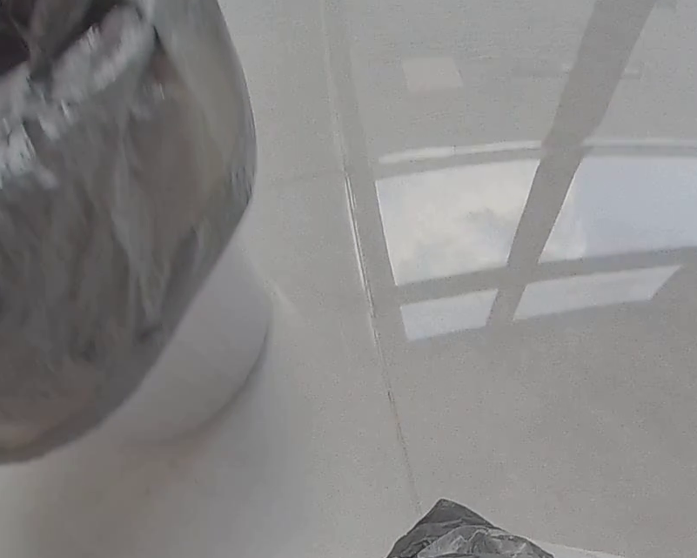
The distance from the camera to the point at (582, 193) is 39 cm.
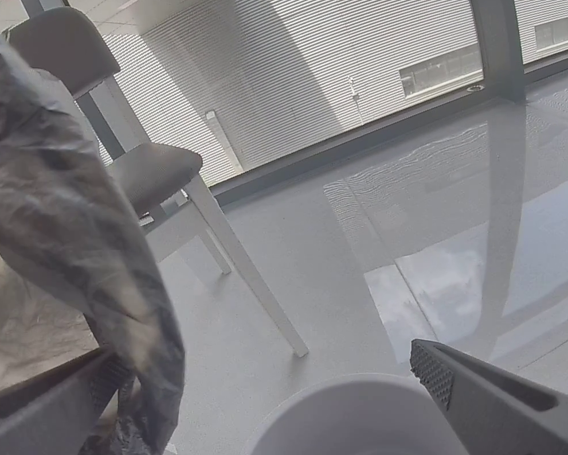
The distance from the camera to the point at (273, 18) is 87 cm.
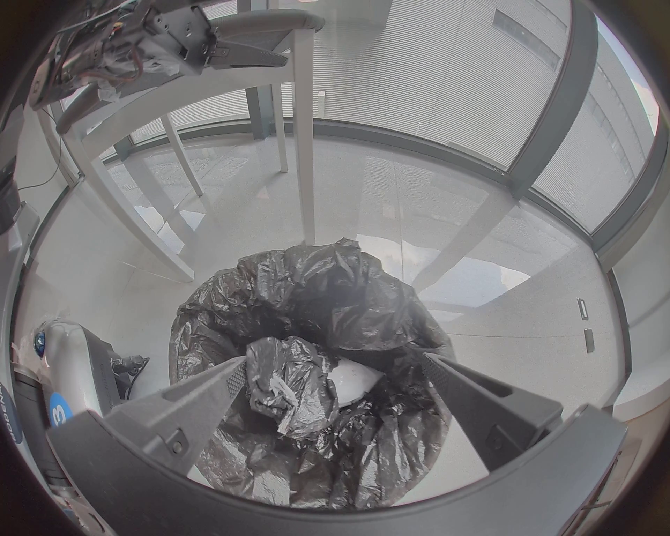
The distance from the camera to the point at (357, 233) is 49 cm.
